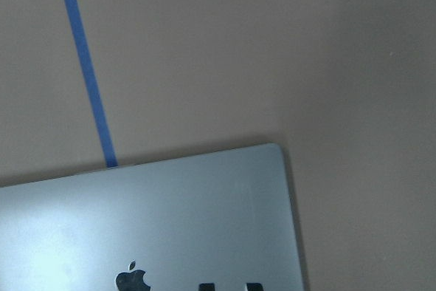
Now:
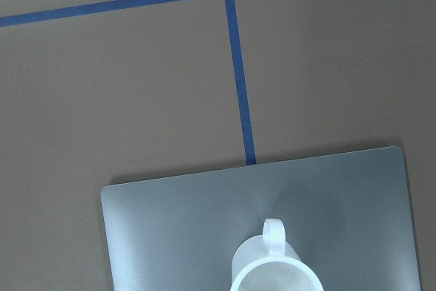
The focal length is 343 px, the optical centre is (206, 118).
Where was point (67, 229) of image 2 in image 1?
out of view
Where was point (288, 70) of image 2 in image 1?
[143, 57]
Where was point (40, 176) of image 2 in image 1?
out of view
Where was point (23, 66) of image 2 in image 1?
out of view
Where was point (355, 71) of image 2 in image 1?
[224, 55]
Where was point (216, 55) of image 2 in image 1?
[55, 41]
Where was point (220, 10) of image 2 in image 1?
out of view
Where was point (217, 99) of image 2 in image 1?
[63, 94]
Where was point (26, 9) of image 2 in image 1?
out of view
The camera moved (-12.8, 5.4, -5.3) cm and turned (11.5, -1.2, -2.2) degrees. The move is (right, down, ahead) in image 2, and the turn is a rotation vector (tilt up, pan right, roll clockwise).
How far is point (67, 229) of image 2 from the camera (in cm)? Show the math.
Match in image 1: out of view, so can't triangulate
Depth ≈ 35.6 cm
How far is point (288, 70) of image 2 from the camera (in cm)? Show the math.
Match in image 1: (143, 57)
Lens distortion: small
With the camera's turn undone = (143, 57) rotated by (-11.5, 1.2, 2.2) degrees = (152, 124)
Parallax in x = 152 − 288 = -136 px
Pixels from centre = 152 − 206 = -54 px
Depth = (focal length × move right − pixels from centre × move ahead) / parallax = (343 × (-12.8) − (-54) × (-5.3)) / (-136) = (-4390.4 − 286.2) / (-136) = -4676.6 / (-136) = 34.4 cm
